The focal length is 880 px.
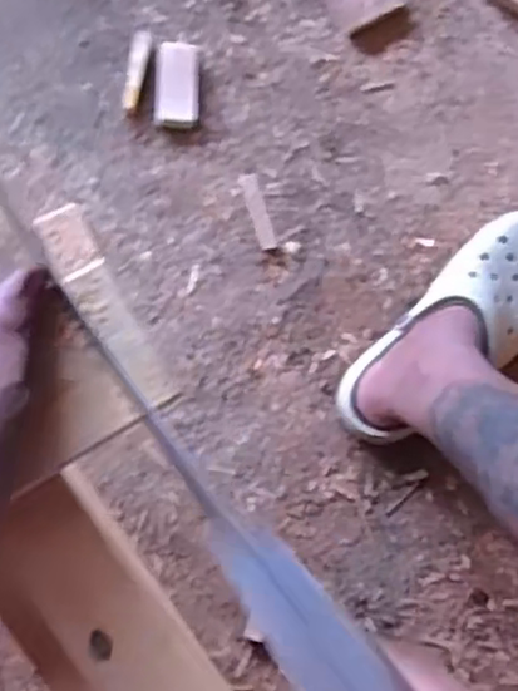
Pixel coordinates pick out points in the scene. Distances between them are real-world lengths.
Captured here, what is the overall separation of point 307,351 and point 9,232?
30.6 cm

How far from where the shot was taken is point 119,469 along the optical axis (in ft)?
2.78

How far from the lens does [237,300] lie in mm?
868

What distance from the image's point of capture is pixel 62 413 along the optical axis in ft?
1.41

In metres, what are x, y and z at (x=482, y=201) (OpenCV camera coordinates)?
(0.232, -0.148, 0.923)

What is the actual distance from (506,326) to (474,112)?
237 mm

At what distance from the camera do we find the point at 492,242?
0.87 m

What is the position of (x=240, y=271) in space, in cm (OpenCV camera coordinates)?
(-1.8, -7.1, 87.2)

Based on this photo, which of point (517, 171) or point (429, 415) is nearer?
point (429, 415)

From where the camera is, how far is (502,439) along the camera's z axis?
0.61m

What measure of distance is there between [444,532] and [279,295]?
0.946ft

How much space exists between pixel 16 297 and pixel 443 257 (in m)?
0.59

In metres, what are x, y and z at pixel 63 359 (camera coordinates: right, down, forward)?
(-0.092, 0.007, 0.425)

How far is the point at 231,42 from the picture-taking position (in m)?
0.91

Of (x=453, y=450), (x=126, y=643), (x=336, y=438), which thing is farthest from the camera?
(x=336, y=438)

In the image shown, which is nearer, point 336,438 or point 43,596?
point 43,596

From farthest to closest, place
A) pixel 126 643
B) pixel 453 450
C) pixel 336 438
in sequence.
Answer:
pixel 336 438
pixel 453 450
pixel 126 643

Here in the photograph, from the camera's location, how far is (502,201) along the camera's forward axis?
0.92 metres

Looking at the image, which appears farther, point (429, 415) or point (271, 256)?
point (271, 256)

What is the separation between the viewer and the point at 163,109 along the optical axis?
883 millimetres

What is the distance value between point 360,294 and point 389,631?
0.34 meters

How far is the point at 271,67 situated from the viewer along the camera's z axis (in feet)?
3.01

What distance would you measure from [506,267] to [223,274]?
27.3cm
